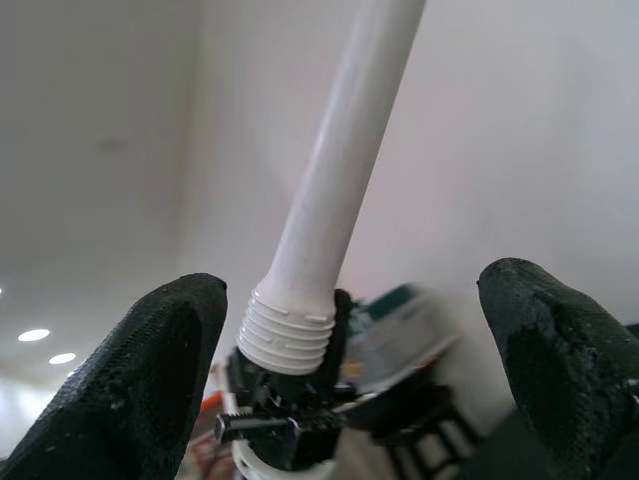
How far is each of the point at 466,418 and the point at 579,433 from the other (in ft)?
3.038

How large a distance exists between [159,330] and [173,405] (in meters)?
0.014

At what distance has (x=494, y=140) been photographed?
2.640 feet

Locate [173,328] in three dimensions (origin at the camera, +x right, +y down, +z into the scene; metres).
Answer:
(-0.026, 0.017, 0.073)

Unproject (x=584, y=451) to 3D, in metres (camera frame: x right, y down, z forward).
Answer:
(0.043, 0.035, 0.065)

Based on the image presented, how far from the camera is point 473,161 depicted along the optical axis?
812mm

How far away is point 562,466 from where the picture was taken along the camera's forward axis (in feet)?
0.219

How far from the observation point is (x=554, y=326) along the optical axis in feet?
0.220

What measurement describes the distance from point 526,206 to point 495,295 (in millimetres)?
822

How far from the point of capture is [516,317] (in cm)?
7.8

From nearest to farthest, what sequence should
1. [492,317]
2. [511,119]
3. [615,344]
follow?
[615,344] → [492,317] → [511,119]

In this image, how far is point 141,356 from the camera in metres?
0.065

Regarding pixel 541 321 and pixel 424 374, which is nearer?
pixel 541 321

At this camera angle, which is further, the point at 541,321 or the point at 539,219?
the point at 539,219

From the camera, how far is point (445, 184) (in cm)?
81.6

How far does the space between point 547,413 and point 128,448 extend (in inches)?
2.82

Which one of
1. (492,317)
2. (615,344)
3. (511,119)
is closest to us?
(615,344)

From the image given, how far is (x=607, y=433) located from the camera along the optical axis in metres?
0.061

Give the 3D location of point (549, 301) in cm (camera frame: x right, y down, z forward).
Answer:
(4.0, 1.1, 7.0)

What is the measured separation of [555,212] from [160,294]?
0.890 metres

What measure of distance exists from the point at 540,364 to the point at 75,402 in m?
0.077

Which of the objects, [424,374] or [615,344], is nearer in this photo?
[615,344]

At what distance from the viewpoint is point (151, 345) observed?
0.220 ft
